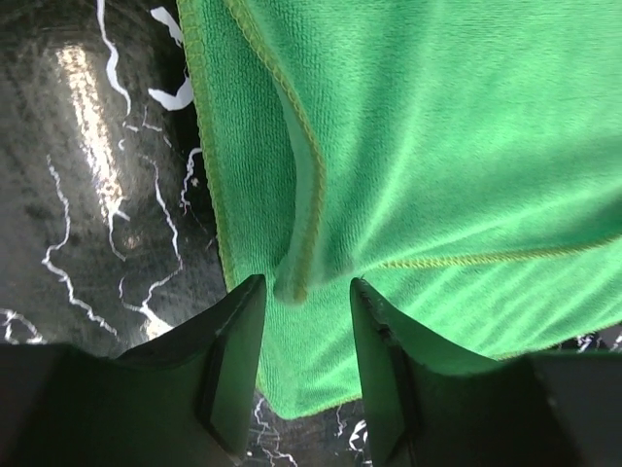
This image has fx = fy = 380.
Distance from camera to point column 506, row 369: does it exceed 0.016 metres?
yes
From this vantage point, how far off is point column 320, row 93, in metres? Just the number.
0.130
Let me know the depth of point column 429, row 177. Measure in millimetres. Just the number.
161
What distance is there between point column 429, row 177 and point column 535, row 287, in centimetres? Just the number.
12.4
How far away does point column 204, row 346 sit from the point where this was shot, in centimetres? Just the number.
7.6
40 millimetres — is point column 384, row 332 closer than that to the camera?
no
